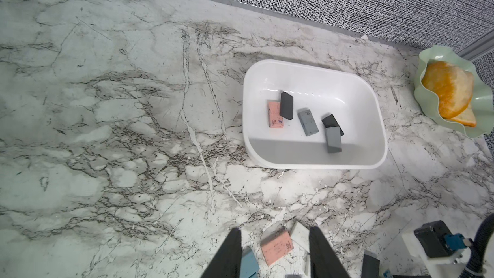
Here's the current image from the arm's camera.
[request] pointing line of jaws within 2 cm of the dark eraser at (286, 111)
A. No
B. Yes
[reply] A.
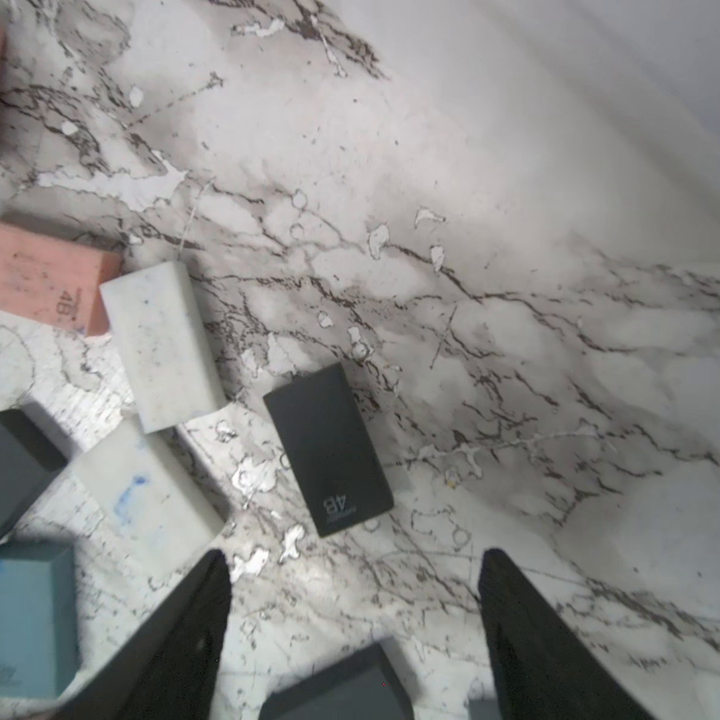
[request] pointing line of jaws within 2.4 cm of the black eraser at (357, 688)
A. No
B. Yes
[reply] A.
